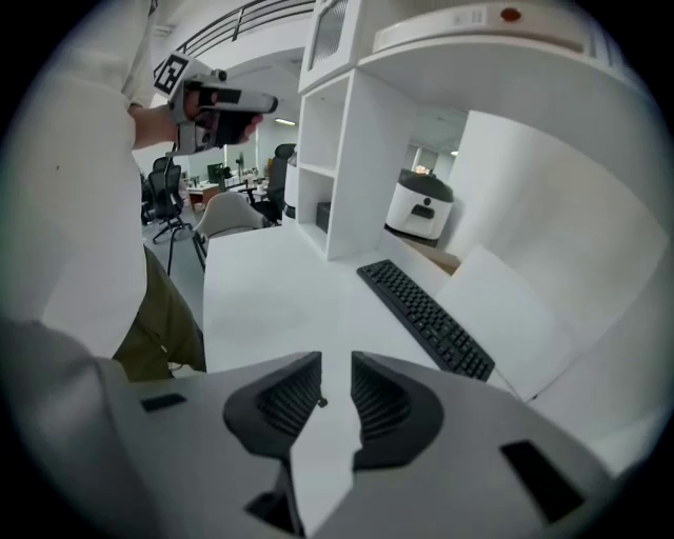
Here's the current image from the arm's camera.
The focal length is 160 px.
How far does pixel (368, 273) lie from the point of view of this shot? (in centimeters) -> 44.5 centimeters.
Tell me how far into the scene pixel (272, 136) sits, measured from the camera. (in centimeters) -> 363.6 centimeters.
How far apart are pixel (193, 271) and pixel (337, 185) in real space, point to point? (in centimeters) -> 227.7 centimeters.
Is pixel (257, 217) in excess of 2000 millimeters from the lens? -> No.
